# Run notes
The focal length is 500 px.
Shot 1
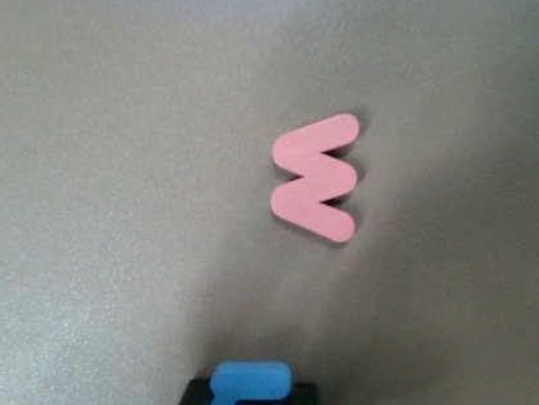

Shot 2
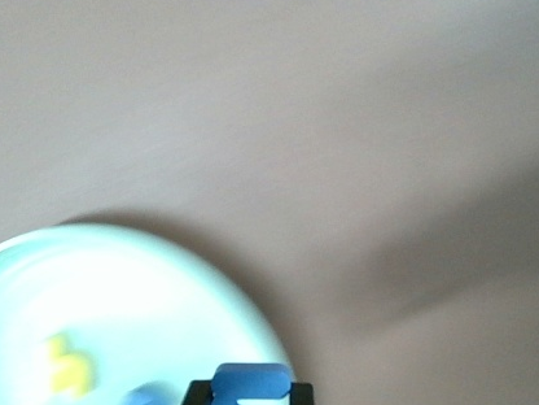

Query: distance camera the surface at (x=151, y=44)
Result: I'd estimate 243 millimeters.
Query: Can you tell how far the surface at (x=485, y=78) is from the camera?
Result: About 223 millimeters from the camera.
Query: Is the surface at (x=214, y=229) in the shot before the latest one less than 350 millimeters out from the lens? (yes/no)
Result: Yes.
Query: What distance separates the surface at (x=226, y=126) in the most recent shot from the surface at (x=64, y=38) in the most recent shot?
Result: I'd say 89 millimeters.
